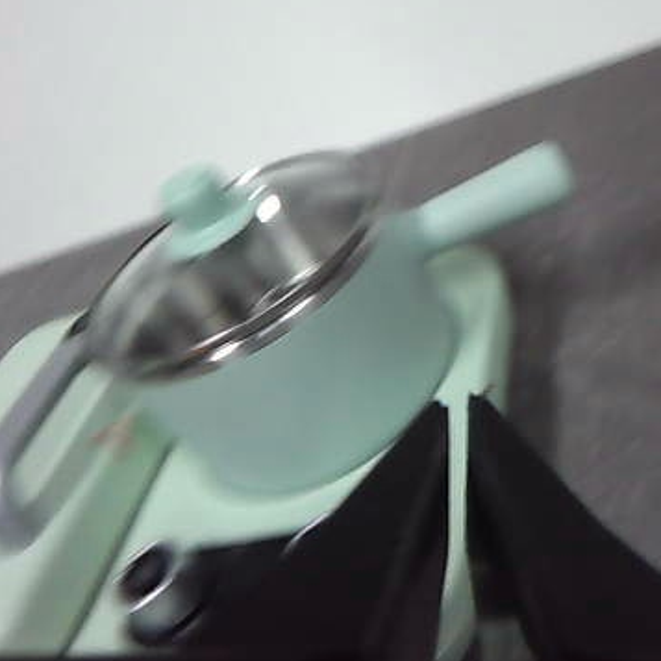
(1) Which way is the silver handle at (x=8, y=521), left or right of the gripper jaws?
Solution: Should be left.
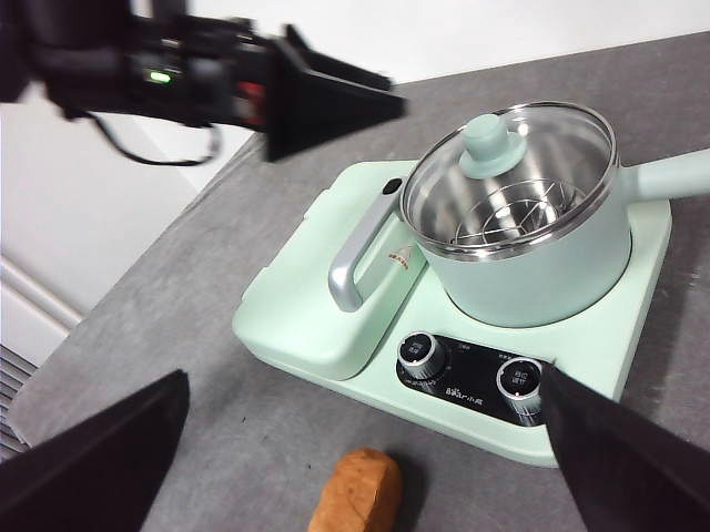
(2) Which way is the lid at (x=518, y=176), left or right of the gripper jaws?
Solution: Should be right.
